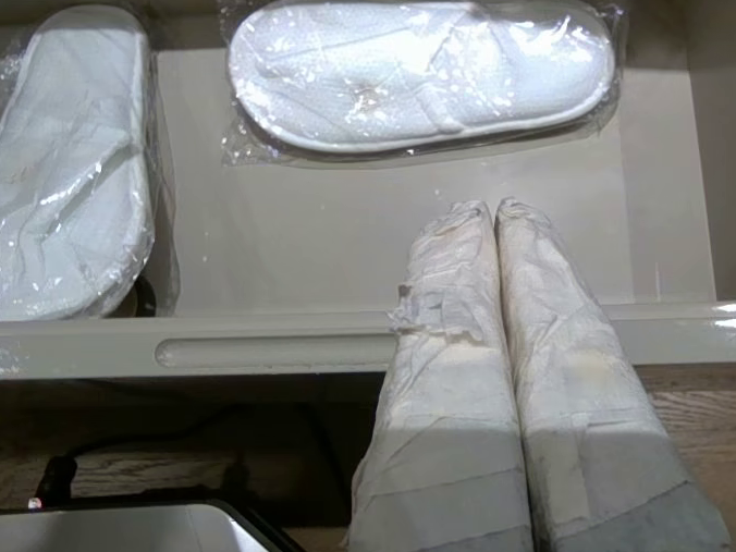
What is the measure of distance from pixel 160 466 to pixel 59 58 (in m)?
0.531

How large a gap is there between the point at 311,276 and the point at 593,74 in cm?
24.9

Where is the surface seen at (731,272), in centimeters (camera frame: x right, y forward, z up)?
(24.2, 44.7, 0.2)

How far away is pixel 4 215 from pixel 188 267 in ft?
0.407

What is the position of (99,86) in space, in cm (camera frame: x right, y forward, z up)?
(-19.1, 51.9, 13.6)

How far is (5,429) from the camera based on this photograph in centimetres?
92.9

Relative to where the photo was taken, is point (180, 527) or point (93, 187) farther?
point (180, 527)

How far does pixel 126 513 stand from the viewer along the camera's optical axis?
62.5cm

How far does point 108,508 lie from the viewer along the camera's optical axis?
0.630 meters

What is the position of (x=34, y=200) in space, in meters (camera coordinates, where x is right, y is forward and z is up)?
(-0.213, 0.471, 0.048)

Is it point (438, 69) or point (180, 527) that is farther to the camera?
point (180, 527)

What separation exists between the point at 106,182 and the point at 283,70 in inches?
5.77

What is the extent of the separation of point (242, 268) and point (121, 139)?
120 millimetres

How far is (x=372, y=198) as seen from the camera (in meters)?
0.524

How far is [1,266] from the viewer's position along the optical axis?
1.491 ft

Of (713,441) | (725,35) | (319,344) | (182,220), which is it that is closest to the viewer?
(319,344)

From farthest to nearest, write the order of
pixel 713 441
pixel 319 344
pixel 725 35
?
pixel 713 441 → pixel 725 35 → pixel 319 344

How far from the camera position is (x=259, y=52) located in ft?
1.708

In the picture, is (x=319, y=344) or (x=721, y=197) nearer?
(x=319, y=344)

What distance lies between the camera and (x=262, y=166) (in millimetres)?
542

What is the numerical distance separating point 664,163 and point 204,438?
2.102 ft

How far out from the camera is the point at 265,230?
1.744ft

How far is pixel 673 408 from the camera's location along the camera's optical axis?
82.8 centimetres
